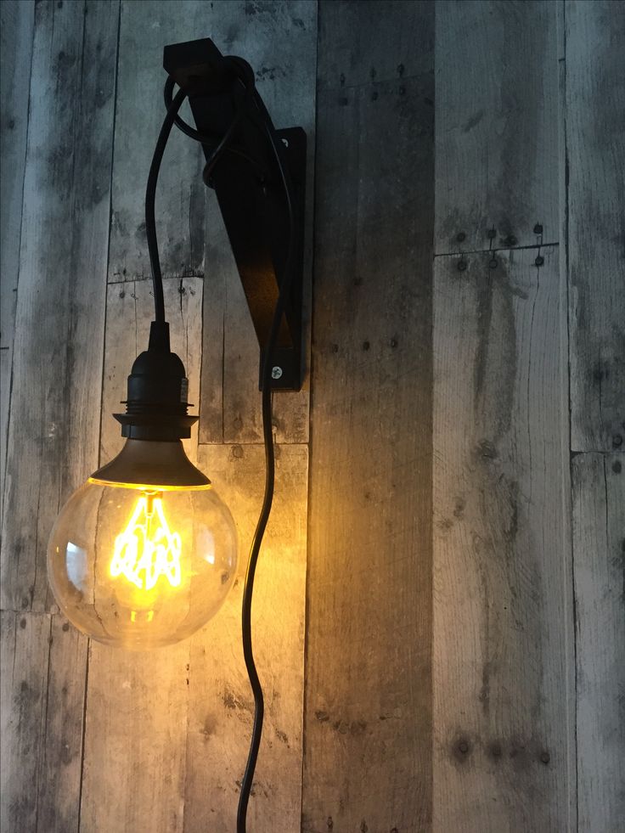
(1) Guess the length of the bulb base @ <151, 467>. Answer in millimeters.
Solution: Somewhere around 74 millimeters.
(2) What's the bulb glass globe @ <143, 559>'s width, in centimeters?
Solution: About 12.4 centimeters across.
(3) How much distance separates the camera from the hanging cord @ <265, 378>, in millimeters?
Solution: Estimated at 671 millimeters.
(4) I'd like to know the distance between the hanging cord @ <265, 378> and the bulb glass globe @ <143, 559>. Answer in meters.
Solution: The distance is about 0.145 meters.
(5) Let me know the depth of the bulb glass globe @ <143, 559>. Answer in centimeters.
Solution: The bulb glass globe @ <143, 559> sits about 64.5 centimeters away.
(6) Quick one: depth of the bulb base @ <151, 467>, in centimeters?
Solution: Depth: 63.8 centimeters.
